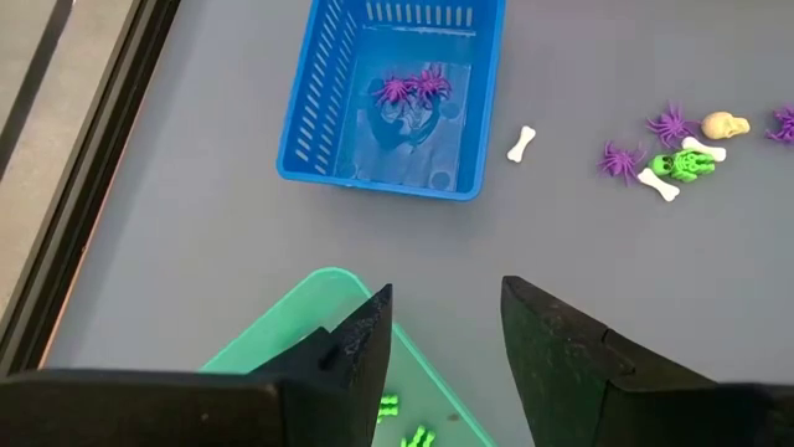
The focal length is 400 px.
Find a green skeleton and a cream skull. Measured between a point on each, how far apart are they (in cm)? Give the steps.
Green skeleton: at (685, 165), depth ≈ 24.2 cm
Cream skull: at (723, 126), depth ≈ 24.3 cm
Difference in the image plane ≈ 3.4 cm
Depth difference = 24.3 - 24.2 = 0.1 cm
Total distance = √(difference in the image plane² + depth difference²) = √(3.4² + 0.1²) = 3.4 cm
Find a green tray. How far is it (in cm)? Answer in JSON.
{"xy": [431, 407], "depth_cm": 24.2}
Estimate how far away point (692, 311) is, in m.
0.235
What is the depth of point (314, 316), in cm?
25.6
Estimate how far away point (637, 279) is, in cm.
24.2
